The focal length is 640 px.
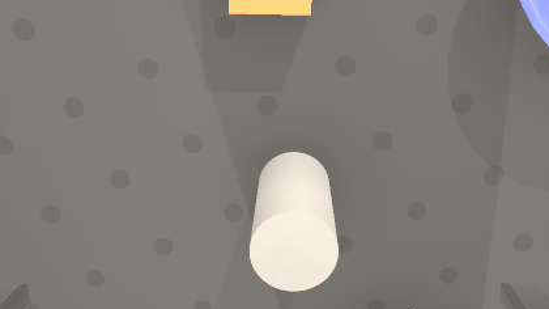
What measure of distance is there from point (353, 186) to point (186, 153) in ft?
0.254

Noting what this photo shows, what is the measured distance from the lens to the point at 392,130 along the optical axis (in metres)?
0.282

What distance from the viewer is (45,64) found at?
0.277 metres

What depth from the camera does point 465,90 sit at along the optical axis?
27.5 centimetres

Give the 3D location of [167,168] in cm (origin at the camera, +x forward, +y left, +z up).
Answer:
(29.1, 4.8, -0.6)

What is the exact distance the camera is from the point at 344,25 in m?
0.268

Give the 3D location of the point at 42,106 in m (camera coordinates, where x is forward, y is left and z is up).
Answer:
(0.283, 0.102, 0.021)

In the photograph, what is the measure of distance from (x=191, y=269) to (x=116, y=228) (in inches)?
1.58

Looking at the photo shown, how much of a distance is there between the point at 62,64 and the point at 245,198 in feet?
0.325

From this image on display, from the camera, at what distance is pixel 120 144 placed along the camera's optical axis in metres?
0.288

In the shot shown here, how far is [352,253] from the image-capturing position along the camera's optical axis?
30.2 centimetres

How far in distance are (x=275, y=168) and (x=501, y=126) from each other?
102 mm

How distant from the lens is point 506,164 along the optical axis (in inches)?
11.24

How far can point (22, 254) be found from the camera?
307 millimetres

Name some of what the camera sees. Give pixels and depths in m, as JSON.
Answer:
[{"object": "cylinder", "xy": [293, 224], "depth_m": 0.227}]
